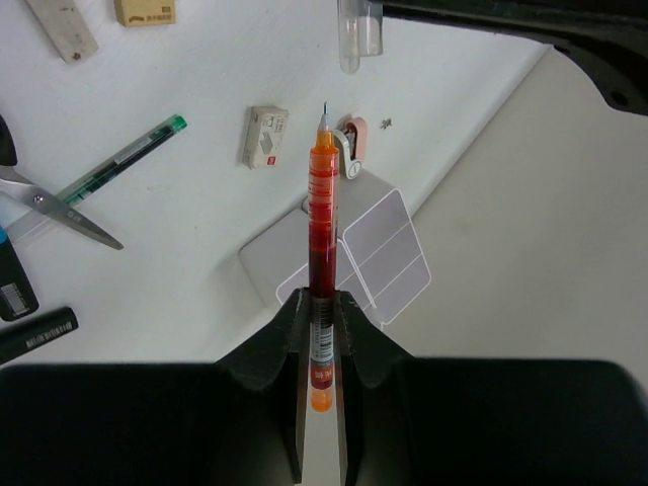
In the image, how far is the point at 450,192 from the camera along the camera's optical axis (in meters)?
0.710

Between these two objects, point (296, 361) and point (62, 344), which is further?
point (62, 344)

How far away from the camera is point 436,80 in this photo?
522 millimetres

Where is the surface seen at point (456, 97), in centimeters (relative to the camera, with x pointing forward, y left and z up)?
(58.4, -20.0, 21.1)

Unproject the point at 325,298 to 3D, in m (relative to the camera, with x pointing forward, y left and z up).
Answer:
(0.140, -0.002, -0.020)

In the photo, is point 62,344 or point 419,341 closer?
point 62,344

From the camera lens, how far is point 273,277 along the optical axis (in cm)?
40.9

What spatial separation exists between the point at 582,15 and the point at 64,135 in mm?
276

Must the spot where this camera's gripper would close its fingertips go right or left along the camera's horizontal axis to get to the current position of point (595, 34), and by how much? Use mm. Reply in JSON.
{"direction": "right", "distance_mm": 70}

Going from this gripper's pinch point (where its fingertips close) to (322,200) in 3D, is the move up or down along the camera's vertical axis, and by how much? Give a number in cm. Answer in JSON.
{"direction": "up", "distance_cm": 3.3}

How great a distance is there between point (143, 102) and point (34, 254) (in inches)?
5.25

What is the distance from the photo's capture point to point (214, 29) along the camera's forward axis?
28.0 cm

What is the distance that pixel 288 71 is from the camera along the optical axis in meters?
0.346

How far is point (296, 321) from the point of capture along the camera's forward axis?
0.107 meters

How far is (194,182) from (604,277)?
0.575 metres

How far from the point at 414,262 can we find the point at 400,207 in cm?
8.6

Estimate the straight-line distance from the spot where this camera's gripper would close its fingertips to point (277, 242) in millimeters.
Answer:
291

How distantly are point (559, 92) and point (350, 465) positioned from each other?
79.1 cm

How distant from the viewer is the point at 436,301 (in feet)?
2.172

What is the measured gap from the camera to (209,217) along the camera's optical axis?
0.379 meters

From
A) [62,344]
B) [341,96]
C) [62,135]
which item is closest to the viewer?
[62,135]

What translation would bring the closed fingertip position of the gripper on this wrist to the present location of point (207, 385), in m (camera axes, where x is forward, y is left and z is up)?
(-0.111, 0.011, 0.007)

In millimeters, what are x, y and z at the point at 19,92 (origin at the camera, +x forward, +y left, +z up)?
(223, 170, 84)

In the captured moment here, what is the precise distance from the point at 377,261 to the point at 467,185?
311mm

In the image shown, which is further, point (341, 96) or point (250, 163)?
point (341, 96)

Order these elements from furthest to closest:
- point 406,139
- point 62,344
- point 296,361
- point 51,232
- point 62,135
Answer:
point 406,139 > point 62,344 > point 51,232 > point 62,135 > point 296,361

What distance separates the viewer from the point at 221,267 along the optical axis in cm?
43.6
